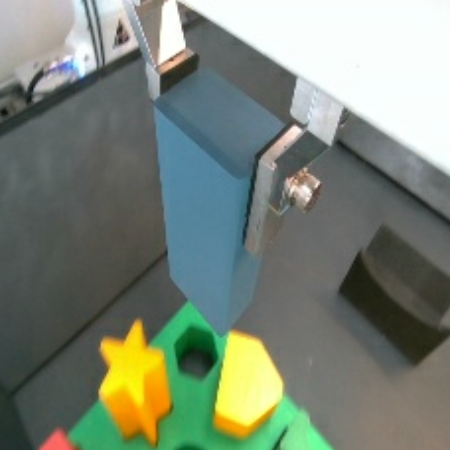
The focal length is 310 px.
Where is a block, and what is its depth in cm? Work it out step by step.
Pixel: (251, 387)
Edge pixels: (219, 381), (283, 394)
Size in the image = √((283 - 219)² + (394 - 381)²) = 65 px
Physical size ≈ 6.1 cm
Depth = focal length · physical size / size in the image = 310 · 6.1 / 65 = 29.1 cm
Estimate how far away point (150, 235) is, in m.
0.471
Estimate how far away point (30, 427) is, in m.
0.371
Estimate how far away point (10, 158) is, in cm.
37.0
